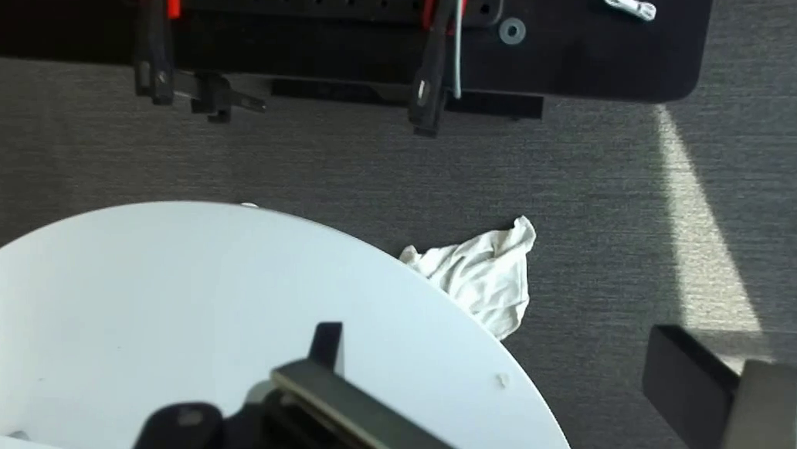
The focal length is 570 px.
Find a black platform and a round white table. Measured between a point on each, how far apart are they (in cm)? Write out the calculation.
Black platform: at (581, 59), depth ≈ 43.3 cm
Round white table: at (188, 291), depth ≈ 67.6 cm
Gap in the image plane ≈ 43.1 cm
Depth gap = 67.6 - 43.3 = 24.3 cm
Total distance = √(gap in the image plane² + depth gap²) = √(43.1² + 24.3²) = 49.5 cm
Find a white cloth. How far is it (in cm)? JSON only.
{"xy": [485, 279], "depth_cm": 137.8}
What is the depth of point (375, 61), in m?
0.455
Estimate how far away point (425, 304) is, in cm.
64.4
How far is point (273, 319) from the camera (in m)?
0.669
